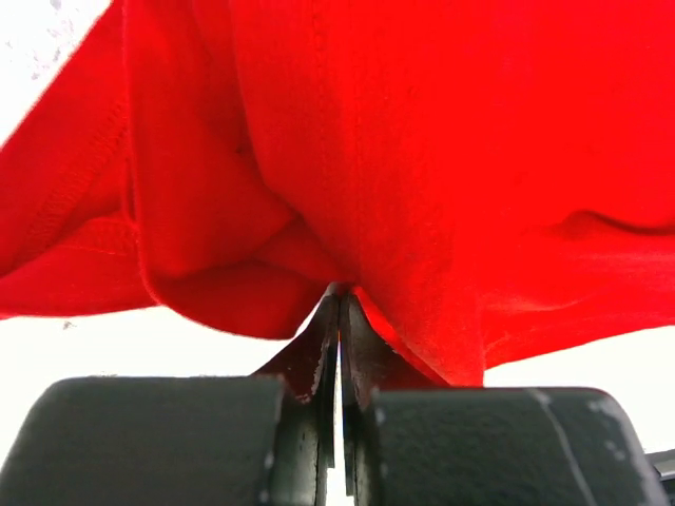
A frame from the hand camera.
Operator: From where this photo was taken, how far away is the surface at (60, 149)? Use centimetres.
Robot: 10.2 cm
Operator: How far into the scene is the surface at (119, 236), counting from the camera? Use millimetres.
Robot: 105 mm
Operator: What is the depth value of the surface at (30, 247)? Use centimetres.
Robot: 10.8 cm
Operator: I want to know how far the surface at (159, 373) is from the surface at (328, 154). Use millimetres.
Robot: 113 mm
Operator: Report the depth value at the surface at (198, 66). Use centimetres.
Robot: 9.1 cm
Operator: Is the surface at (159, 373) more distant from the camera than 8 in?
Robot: no
